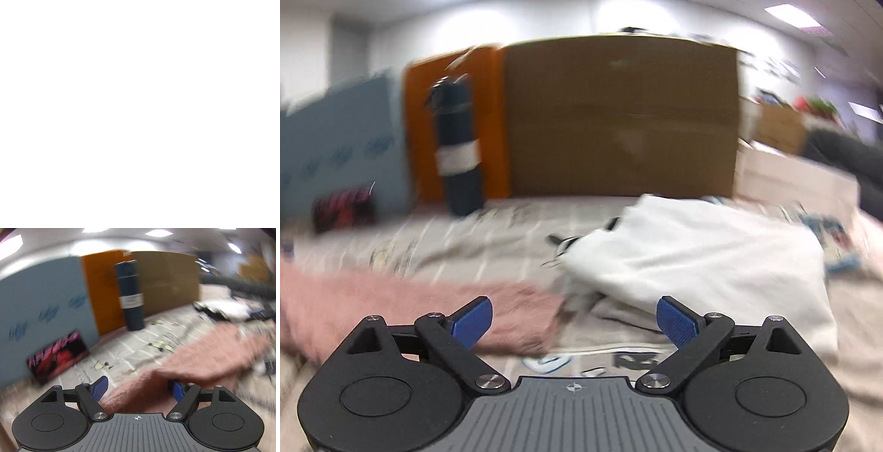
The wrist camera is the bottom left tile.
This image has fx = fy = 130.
The light blue board at x=43, y=305: more than 50 cm from the lens or not? Return JSON.

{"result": false}

How far is the red-pink card at x=56, y=354 from me, looking through this camera in cm? Return JSON.

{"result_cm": 26.0}

Estimate how far from the lens the dark blue bottle at x=131, y=297 is. Answer in cm. Return JSON.

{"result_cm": 36.1}

